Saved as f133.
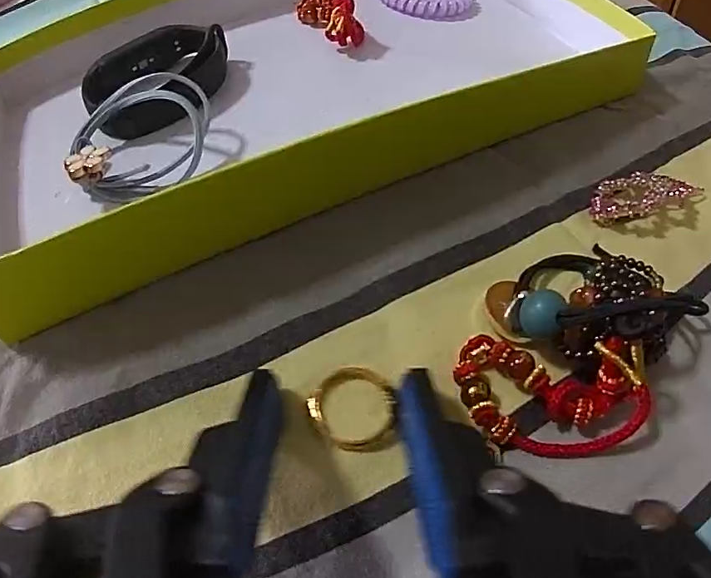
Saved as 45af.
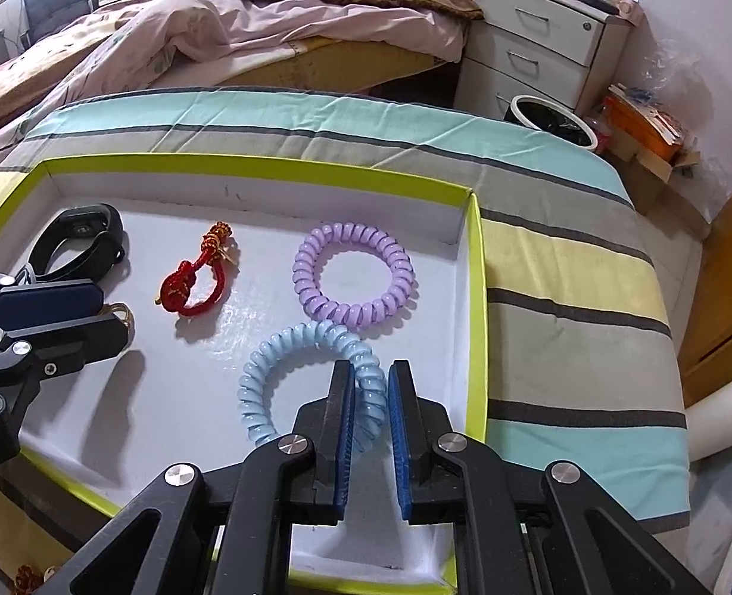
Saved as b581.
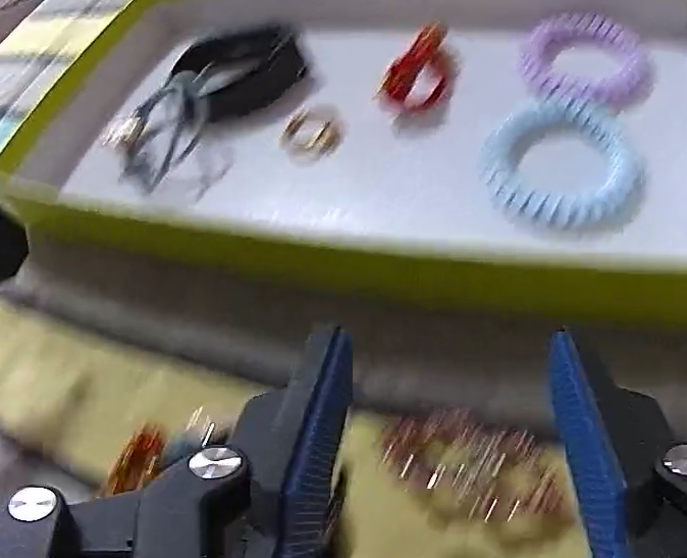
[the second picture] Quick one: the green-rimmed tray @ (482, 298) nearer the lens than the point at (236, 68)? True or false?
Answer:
true
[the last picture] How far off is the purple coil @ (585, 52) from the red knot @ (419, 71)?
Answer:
Measured point to point, the red knot @ (419, 71) and the purple coil @ (585, 52) are 72 mm apart.
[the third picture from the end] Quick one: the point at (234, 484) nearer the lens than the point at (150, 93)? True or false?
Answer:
true
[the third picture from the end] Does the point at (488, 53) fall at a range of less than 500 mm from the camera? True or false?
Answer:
true
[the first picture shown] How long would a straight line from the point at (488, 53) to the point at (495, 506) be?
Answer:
The direct distance between the point at (488, 53) and the point at (495, 506) works out to 204 mm.
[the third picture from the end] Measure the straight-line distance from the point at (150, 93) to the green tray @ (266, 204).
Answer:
The 3D distance between the point at (150, 93) and the green tray @ (266, 204) comes to 66 mm.
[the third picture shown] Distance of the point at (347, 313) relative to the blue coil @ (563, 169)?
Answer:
As the crow flies, the blue coil @ (563, 169) to the point at (347, 313) is 88 mm.
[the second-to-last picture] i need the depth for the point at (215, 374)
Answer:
The depth of the point at (215, 374) is 131 mm.
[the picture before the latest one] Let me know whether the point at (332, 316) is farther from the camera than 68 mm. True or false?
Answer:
true
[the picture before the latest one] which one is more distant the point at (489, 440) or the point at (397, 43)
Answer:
Between the point at (489, 440) and the point at (397, 43), the greater distance from the camera belongs to the point at (397, 43).
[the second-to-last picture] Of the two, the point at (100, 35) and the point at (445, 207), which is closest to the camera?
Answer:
Comparing how far the point at (100, 35) and the point at (445, 207) are from the camera, the nearer is the point at (445, 207).
